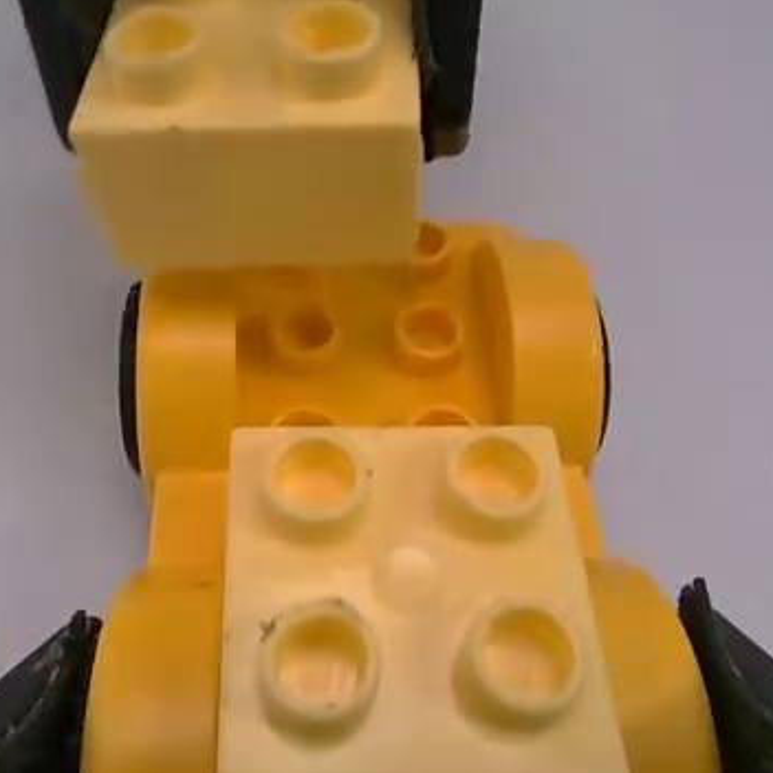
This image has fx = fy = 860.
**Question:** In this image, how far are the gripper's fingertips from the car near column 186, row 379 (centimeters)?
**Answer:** ~3.7 cm

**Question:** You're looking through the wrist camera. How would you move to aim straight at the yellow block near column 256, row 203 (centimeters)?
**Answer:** Left: 1.1 cm; up: 4.8 cm

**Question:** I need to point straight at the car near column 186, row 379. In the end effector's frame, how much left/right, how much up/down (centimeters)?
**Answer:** Left: 2.0 cm; up: 2.8 cm

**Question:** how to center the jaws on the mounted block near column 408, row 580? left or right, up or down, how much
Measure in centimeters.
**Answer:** Right: 0.4 cm; up: 2.4 cm

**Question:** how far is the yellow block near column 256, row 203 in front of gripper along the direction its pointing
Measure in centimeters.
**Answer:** ~1.4 cm

